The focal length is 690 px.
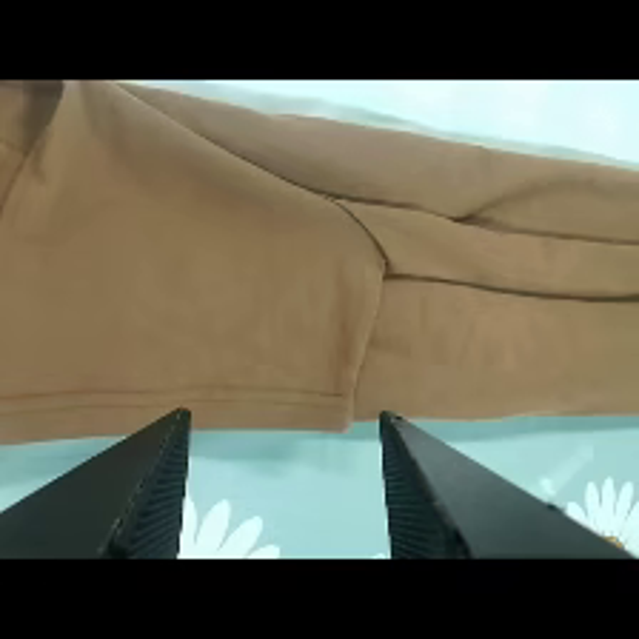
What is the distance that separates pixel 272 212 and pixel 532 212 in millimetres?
190

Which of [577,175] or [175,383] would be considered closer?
[175,383]

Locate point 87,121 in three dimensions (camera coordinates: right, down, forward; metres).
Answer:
(-0.100, -0.099, 0.324)

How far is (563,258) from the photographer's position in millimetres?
466

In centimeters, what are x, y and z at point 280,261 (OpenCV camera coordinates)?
(-0.9, -3.8, 36.9)

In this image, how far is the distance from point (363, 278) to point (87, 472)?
31.3 centimetres

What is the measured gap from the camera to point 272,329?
14.41 inches

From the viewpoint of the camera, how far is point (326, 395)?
1.247 feet

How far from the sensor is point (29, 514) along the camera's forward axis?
79 mm

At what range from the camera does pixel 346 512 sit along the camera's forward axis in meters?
0.384

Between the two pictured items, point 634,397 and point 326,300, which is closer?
point 326,300

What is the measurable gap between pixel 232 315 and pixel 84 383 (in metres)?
0.082

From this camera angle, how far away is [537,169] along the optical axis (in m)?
0.457

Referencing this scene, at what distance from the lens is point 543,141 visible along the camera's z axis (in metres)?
0.460

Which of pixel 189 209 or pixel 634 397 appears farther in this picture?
pixel 634 397

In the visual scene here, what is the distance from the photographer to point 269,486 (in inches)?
14.27

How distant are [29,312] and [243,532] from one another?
0.502ft

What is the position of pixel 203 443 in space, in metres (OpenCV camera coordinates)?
(-0.047, 0.057, 0.346)

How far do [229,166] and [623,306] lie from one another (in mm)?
309

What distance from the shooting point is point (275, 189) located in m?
0.368

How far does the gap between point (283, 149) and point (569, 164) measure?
0.217 m
